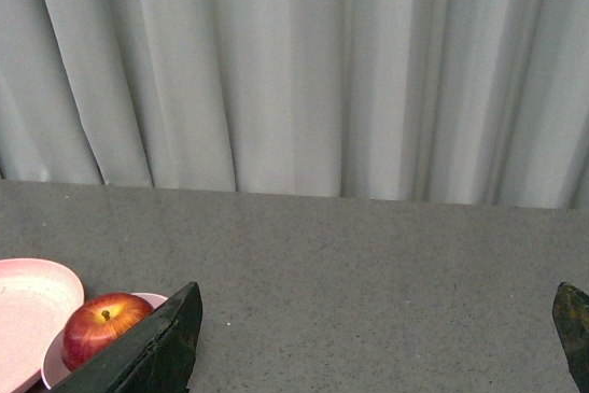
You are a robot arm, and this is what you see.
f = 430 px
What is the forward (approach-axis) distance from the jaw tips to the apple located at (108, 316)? 7.4 inches
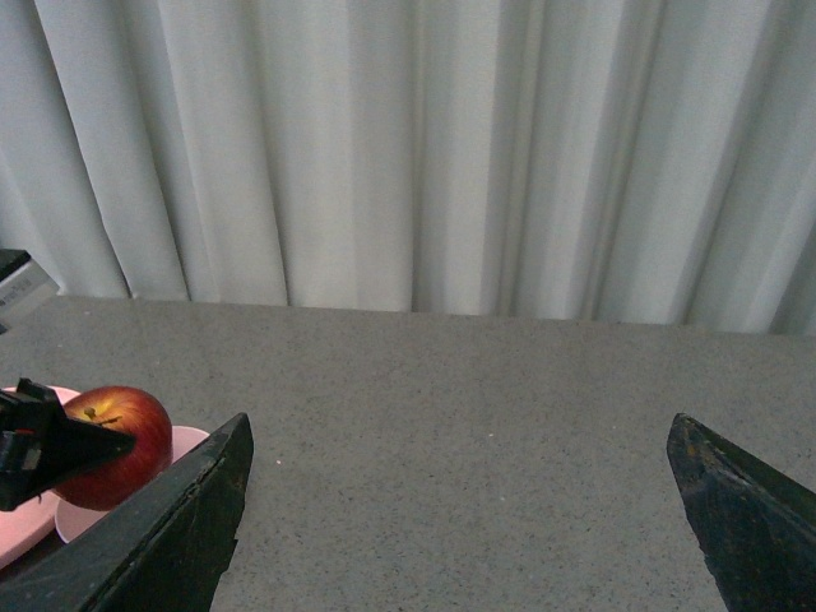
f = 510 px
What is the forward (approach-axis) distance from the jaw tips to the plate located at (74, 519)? 6.5 inches
